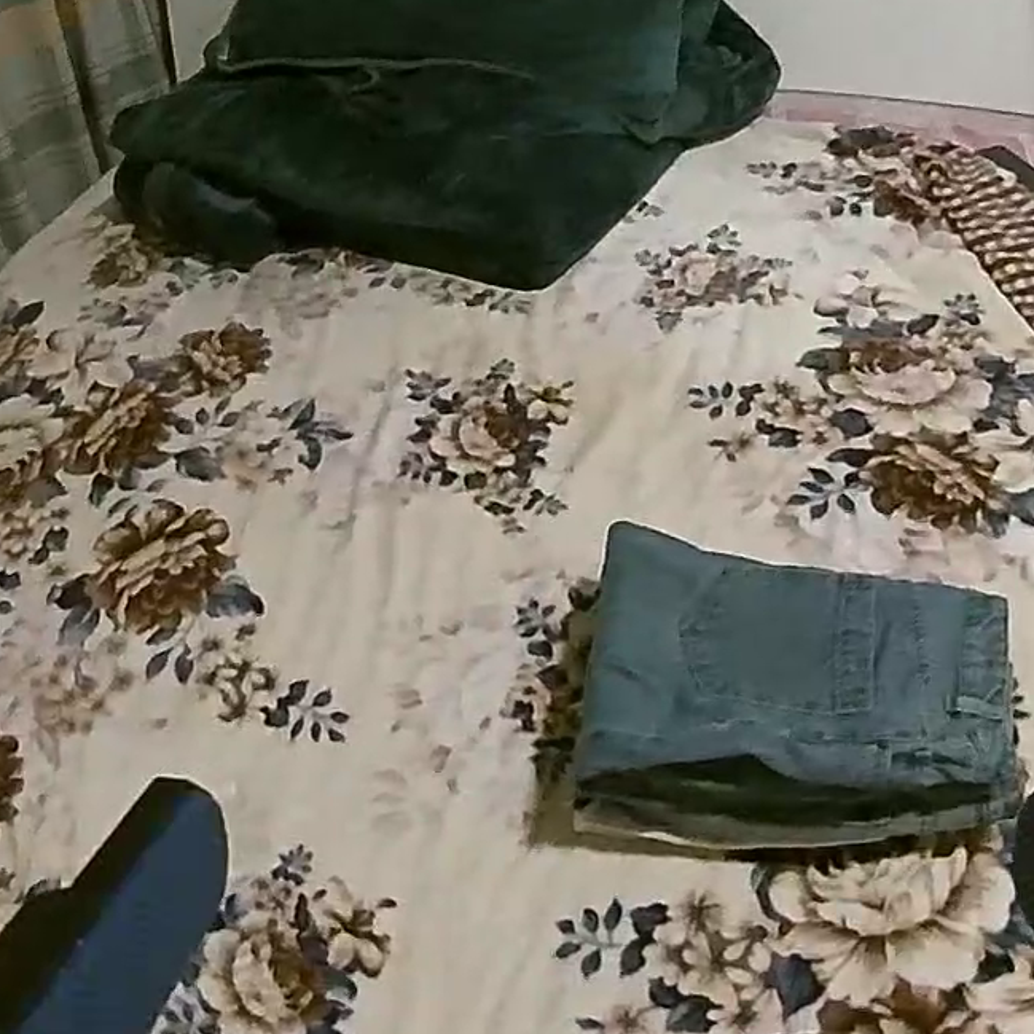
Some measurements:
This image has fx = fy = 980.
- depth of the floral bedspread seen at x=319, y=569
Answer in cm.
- Around 87.5 cm.
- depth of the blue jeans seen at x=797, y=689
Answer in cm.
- Around 65.7 cm.
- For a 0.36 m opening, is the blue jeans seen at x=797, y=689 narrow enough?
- yes
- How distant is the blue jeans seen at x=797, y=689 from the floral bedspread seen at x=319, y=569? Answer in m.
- The distance is about 0.460 m.
